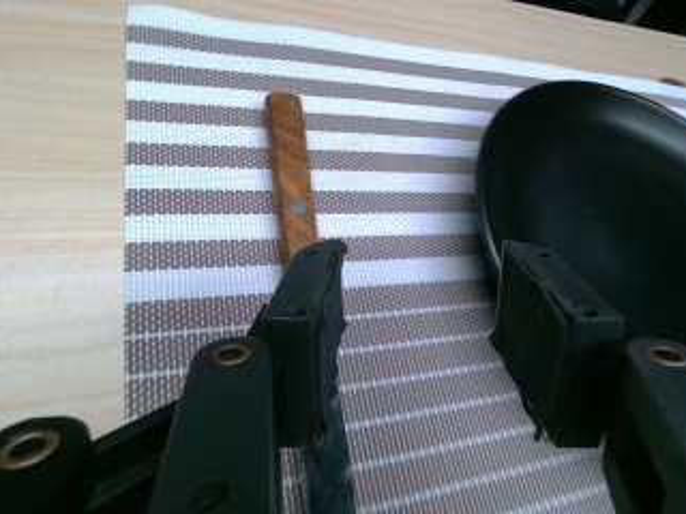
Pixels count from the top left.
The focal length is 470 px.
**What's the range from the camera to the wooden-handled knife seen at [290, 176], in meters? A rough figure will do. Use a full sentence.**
The range from the camera to the wooden-handled knife seen at [290, 176] is 0.19 meters.

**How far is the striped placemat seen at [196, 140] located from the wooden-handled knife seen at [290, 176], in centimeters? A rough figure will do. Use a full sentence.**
From the striped placemat seen at [196, 140] to the wooden-handled knife seen at [290, 176] it is 4 centimeters.

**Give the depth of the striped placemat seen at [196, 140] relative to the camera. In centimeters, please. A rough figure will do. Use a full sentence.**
The striped placemat seen at [196, 140] appears at a camera distance of 20 centimeters.

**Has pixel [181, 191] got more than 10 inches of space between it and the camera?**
No

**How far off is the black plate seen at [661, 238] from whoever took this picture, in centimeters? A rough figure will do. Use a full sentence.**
The depth of the black plate seen at [661, 238] is 23 centimeters.

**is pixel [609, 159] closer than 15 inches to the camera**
Yes

